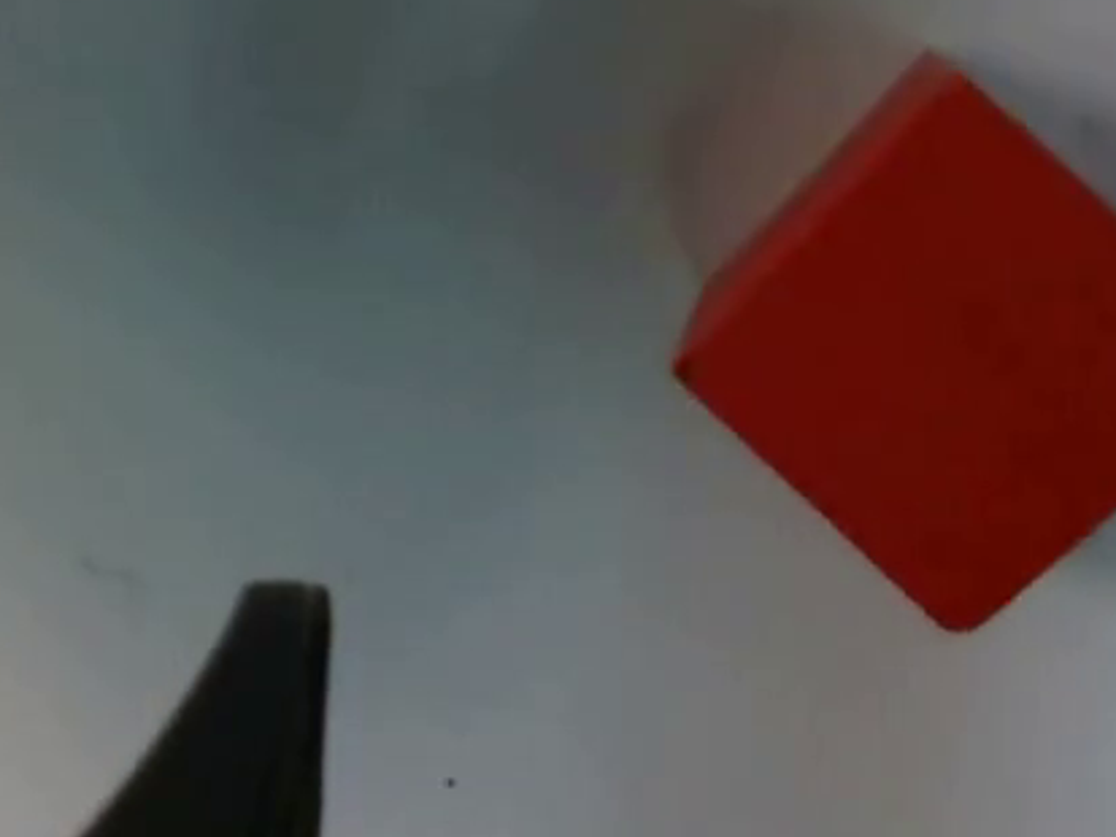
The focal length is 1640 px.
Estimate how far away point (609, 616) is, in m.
0.272
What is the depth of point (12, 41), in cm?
28.4
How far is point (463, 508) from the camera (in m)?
0.276
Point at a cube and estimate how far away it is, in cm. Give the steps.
Position in the image: (955, 341)
Edges: (816, 508), (1105, 200)
Size in the image = sqrt((1105 - 816)^2 + (508 - 200)^2) = 422 px
Actual size ≈ 5.0 cm
Depth = focal length * actual size / size in the image = 1640 * 5.0 / 422 = 19.4 cm
